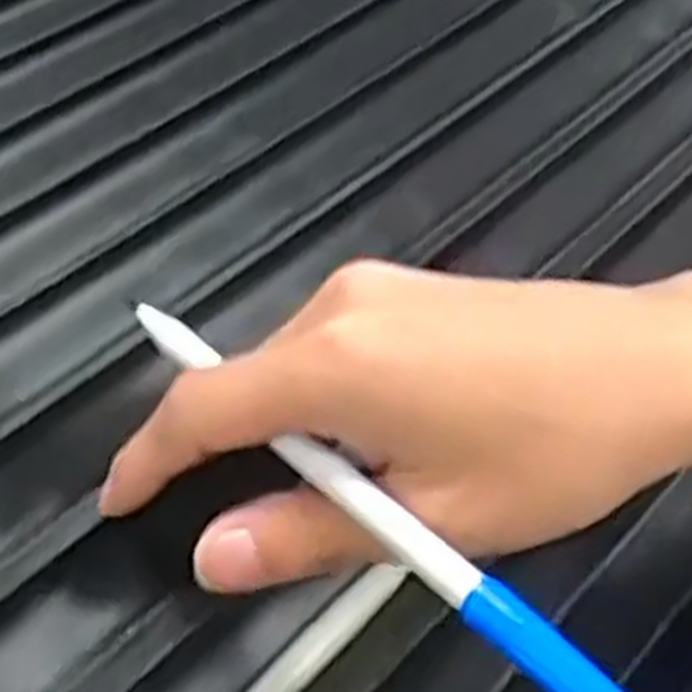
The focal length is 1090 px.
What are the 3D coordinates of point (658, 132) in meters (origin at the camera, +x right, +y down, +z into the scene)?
(0.136, -0.093, 0.478)

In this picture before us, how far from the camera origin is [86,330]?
382 millimetres

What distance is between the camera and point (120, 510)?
0.290 metres

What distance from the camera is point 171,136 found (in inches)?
18.03

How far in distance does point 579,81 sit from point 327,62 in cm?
12.4

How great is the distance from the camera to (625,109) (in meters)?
0.478

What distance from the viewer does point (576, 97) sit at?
514mm

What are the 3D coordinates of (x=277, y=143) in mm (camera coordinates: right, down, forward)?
(-29, -86, 458)

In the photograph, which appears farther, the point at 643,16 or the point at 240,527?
the point at 643,16

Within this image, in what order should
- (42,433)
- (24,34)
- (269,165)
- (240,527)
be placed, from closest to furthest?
1. (240,527)
2. (42,433)
3. (269,165)
4. (24,34)

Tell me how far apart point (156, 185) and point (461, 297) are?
20.5 centimetres

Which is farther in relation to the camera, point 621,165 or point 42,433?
point 621,165

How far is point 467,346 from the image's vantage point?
9.98 inches

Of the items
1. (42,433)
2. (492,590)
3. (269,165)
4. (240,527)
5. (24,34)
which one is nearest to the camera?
(492,590)

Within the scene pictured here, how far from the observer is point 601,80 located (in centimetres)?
52.1

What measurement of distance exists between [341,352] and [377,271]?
3.0 centimetres

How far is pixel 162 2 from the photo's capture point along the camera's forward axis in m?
0.506

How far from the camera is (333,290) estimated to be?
270 mm

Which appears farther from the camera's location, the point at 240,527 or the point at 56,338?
the point at 56,338

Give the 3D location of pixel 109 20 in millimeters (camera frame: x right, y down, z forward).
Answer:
(-110, -151, 498)

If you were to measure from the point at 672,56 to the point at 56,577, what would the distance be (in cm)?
36.5

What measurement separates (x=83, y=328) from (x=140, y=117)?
0.391 feet

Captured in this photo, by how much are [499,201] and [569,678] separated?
0.801 feet
